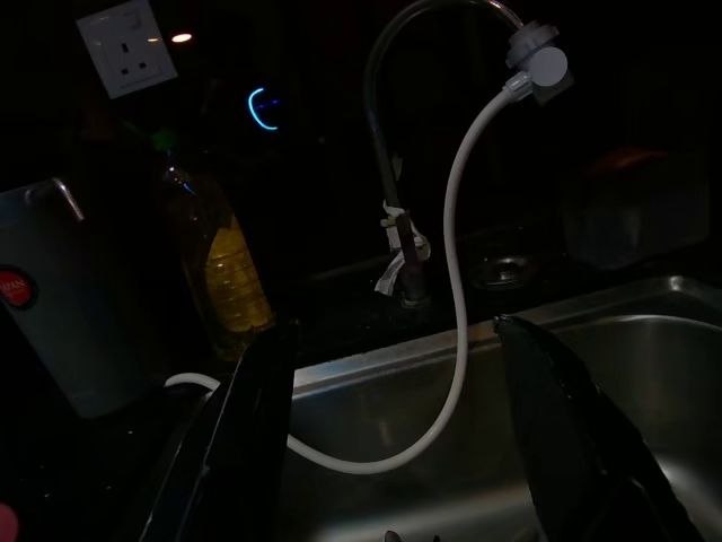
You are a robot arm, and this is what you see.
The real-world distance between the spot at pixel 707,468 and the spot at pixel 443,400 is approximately 9.4 inches.
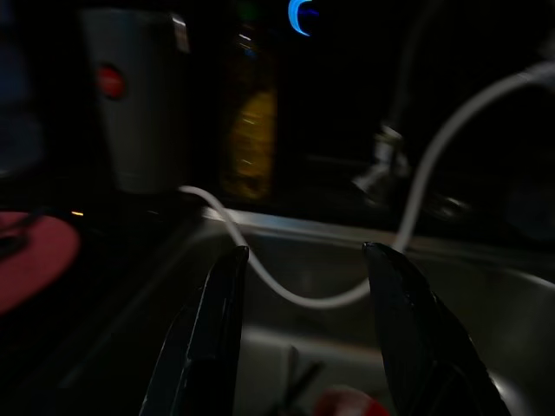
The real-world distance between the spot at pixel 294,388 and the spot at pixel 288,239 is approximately 8.0 inches.
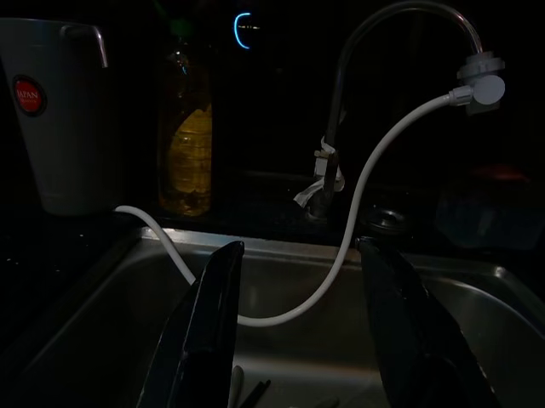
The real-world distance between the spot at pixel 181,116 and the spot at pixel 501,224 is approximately 17.9 inches.
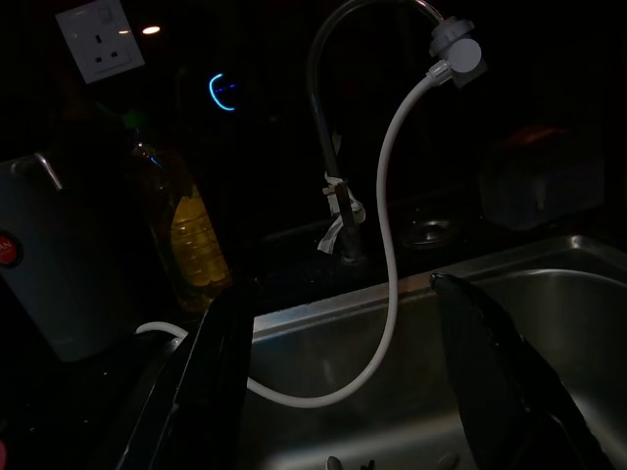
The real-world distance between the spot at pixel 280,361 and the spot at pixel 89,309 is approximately 8.9 inches.
